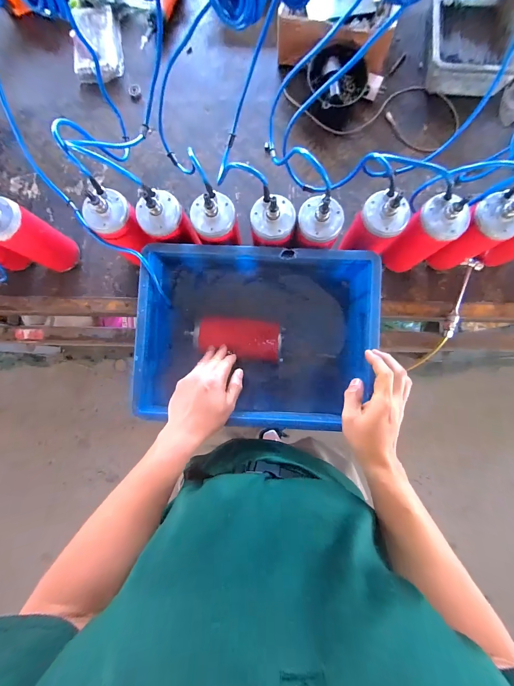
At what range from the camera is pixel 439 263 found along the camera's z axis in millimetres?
592

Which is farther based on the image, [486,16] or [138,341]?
[486,16]

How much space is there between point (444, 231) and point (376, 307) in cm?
15.8

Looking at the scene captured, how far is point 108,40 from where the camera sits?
25.07 inches

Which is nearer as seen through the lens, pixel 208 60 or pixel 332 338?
pixel 332 338

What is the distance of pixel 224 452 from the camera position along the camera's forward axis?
1.758 ft

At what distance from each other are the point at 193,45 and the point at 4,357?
1511 millimetres

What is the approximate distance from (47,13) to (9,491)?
1.866 metres

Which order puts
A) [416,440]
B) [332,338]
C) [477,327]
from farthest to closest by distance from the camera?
[416,440]
[477,327]
[332,338]

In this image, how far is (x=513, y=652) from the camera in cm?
30.2

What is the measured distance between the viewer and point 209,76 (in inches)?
25.98

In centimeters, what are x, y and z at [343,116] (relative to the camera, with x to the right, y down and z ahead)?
(19.5, -51.0, 64.2)

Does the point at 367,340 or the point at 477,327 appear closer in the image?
the point at 367,340

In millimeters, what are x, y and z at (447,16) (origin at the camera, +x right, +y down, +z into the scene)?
(426, -729, 636)

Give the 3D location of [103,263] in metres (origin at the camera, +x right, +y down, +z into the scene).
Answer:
(-0.331, -0.171, 0.616)

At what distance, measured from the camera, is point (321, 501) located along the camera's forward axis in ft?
1.186

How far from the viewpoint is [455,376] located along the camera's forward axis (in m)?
1.753

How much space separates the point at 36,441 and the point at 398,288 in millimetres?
1682

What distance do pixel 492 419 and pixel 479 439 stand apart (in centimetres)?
15.8

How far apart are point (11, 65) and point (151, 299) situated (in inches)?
26.49

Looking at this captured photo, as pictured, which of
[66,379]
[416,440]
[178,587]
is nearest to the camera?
[178,587]

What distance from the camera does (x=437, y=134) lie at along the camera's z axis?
0.647 meters

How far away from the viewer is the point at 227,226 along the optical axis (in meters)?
0.466
